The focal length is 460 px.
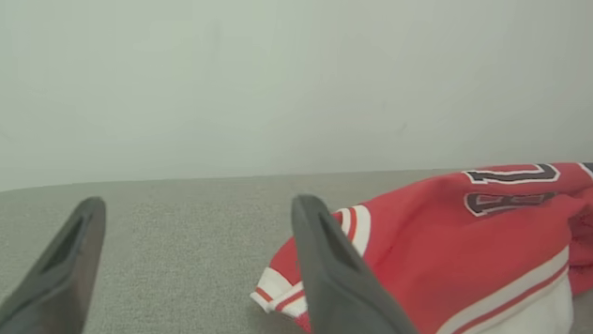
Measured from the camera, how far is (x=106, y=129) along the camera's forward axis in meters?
0.614

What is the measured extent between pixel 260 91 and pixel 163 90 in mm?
134

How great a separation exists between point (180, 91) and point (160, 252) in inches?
12.92

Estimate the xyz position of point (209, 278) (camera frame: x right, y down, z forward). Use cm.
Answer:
(-6.2, 8.0, 32.0)

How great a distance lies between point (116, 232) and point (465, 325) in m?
0.268

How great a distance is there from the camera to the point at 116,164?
2.081ft

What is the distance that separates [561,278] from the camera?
0.290 meters

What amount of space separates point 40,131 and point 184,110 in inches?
8.22

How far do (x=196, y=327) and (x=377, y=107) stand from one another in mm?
485

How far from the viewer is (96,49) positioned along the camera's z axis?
1.888 ft

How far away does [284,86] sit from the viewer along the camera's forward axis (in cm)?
65.1

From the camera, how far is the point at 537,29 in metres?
0.701

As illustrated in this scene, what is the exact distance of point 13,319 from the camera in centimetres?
6.4

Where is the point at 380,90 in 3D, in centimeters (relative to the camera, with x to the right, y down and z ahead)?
(11.1, -10.6, 68.4)

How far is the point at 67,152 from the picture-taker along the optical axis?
0.612m

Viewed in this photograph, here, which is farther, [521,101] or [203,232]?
[521,101]

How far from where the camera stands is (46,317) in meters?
0.068

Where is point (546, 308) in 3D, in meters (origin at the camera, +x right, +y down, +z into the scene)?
(0.135, 0.078, 0.277)

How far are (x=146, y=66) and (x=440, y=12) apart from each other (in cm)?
39.3

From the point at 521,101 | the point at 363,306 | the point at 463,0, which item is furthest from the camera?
the point at 521,101

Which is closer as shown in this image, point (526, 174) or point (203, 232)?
point (526, 174)

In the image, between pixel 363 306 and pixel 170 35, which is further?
pixel 170 35

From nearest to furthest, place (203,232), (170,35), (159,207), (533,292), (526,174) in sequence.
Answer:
1. (533,292)
2. (526,174)
3. (203,232)
4. (159,207)
5. (170,35)
